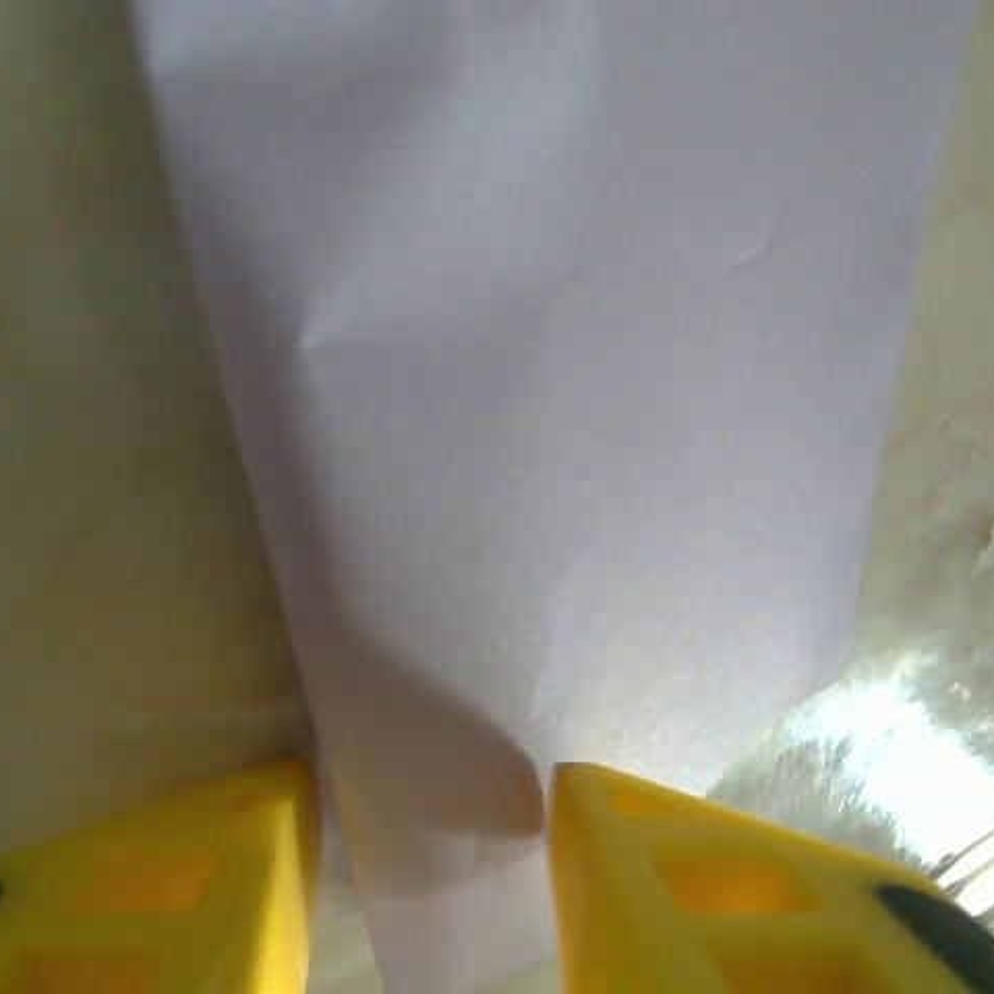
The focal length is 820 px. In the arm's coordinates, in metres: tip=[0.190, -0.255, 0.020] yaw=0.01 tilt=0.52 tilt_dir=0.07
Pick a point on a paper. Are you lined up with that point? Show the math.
Paper: pixel (553, 270)
Where the gripper would land: (409, 768)
Offset right in the image ≈ 0.018 m
Offset up in the image ≈ 0.057 m
Image right, in the arm's axes = (cos(yaw), sin(yaw)) = (cos(0.01), sin(0.01)) = (1.000, 0.010)
Image up, in the arm's axes = (-sin(yaw), cos(yaw)) = (-0.010, 1.000)
Move = offset right · image right + offset up · image up = 0.018 · (1.000, 0.010) + 0.057 · (-0.010, 1.000) = (0.017, 0.057) m
New position = tip + move = (0.190, -0.255) + (0.017, 0.057) = (0.207, -0.198) m
Distance to move = √(0.017² + 0.057²) = 0.059 m
Lined up (within 0.02 m)? 0.059 ≥ 0.02, so no
